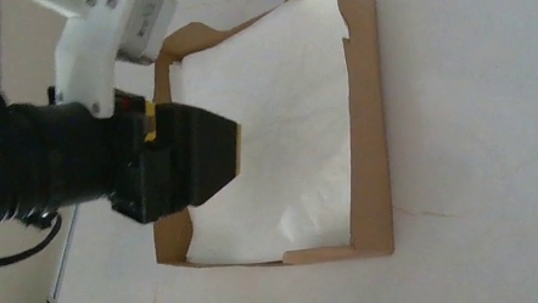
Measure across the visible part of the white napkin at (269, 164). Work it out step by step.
Actual size ≈ 20.2 cm
Edge pixels: (256, 22), (278, 259)
Size in the image = √((278 - 256)² + (259 - 22)²) = 238 px
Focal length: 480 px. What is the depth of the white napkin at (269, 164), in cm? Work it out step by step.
Depth = focal length × actual size / size in the image = 480 × 20.2 / 238 = 40.7 cm
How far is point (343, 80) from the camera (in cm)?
35.3
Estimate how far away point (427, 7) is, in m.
0.341
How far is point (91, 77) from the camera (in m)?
0.256
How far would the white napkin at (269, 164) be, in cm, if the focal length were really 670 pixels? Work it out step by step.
Depth = focal length × actual size / size in the image = 670 × 20.2 / 238 = 56.9 cm
